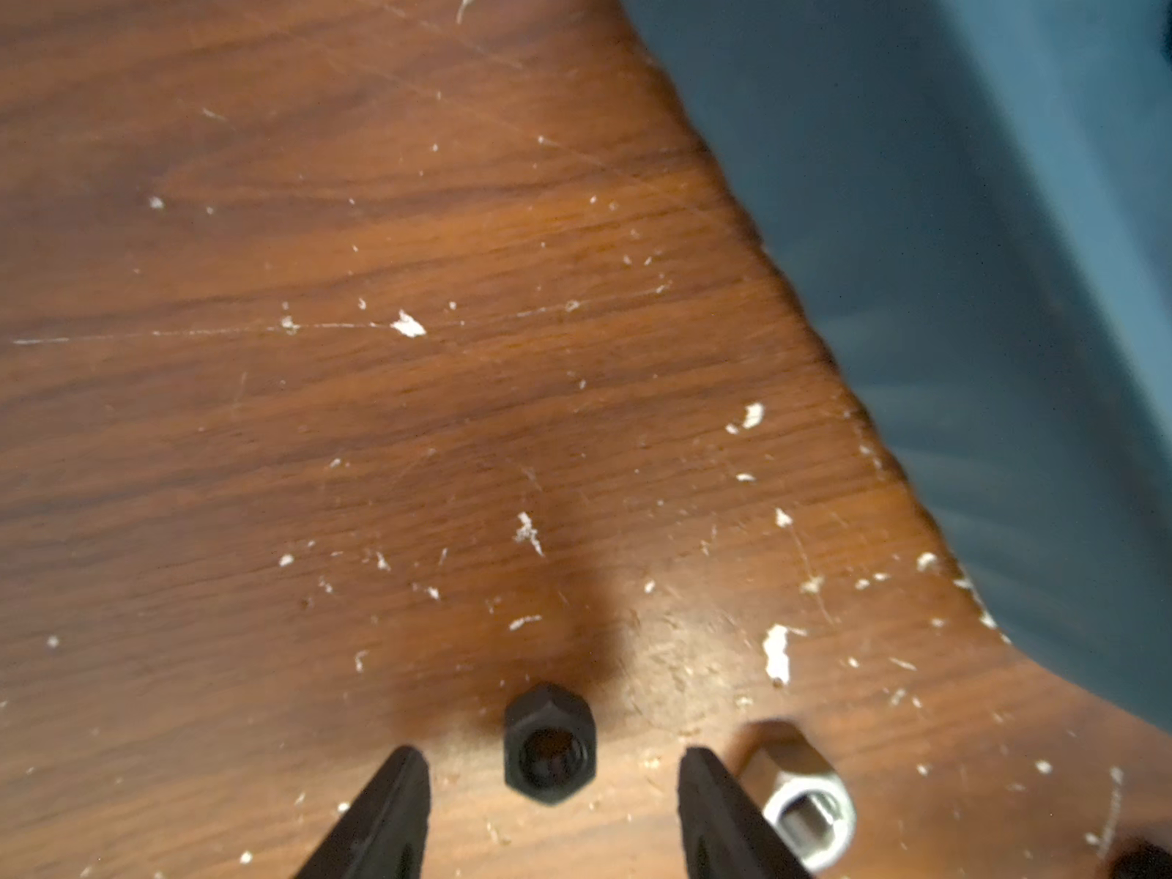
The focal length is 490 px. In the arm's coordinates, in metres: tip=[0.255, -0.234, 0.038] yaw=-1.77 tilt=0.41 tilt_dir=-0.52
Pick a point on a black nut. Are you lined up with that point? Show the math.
Black nut: pixel (549, 768)
Spot straight below the gripper: (540, 723)
Offset right in the picture ≈ 0.002 m
Offset up in the picture ≈ -0.012 m
Picture right, in the arm's axes = (cos(yaw), sin(yaw)) = (cos(-1.77), sin(-1.77)) = (-0.198, -0.980)
Picture up, in the arm's axes = (-sin(yaw), cos(yaw)) = (0.980, -0.198)
Move = offset right × picture right + offset up × picture up = 0.002 × (-0.198, -0.980) + (-0.012) × (0.980, -0.198) = (-0.012, 0.000) m
New position = tip + move = (0.255, -0.234) + (-0.012, 0.000) = (0.243, -0.234) m
Distance to move = √((-0.012)² + 0.000²) = 0.012 m
Lined up (within 0.02 m)? 0.012 < 0.02, so yes
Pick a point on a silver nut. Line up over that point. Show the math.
Silver nut: pixel (805, 814)
Spot straight below the gripper: (540, 723)
Offset right in the picture ≈ 0.065 m
Offset up in the picture ≈ -0.028 m
Picture right, in the arm's axes = (cos(yaw), sin(yaw)) = (cos(-1.77), sin(-1.77)) = (-0.198, -0.980)
Picture up, in the arm's axes = (-sin(yaw), cos(yaw)) = (0.980, -0.198)
Move = offset right × picture right + offset up × picture up = 0.065 × (-0.198, -0.980) + (-0.028) × (0.980, -0.198) = (-0.040, -0.058) m
New position = tip + move = (0.255, -0.234) + (-0.040, -0.058) = (0.215, -0.292) m
Distance to move = √((-0.040)² + (-0.058)²) = 0.070 m
Already lined up (within 0.02 m)? 0.070 ≥ 0.02, so no
